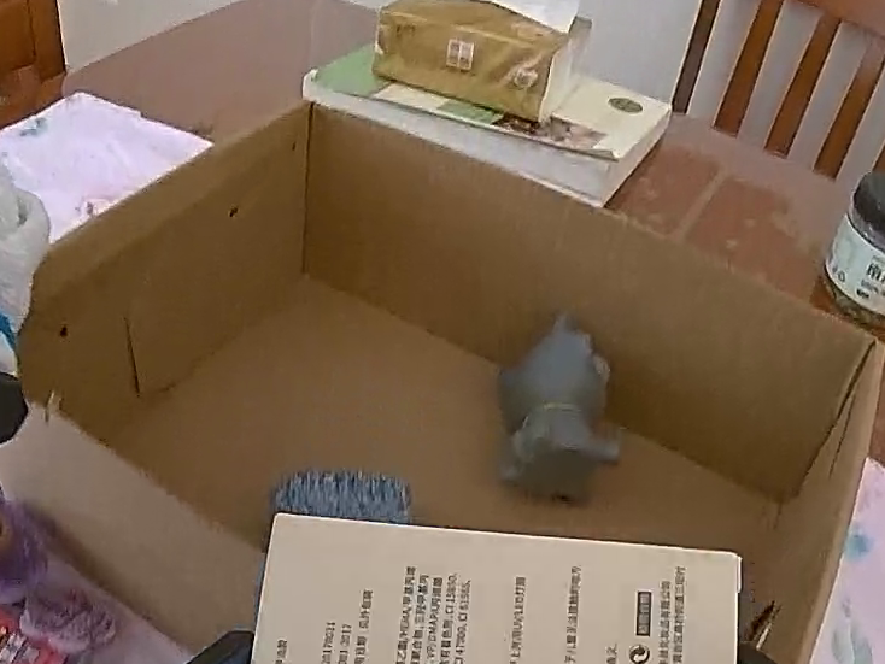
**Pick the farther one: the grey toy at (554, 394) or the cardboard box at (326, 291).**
the cardboard box

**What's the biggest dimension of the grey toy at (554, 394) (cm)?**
7.8 cm

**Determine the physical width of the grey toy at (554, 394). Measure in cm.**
4.7 cm

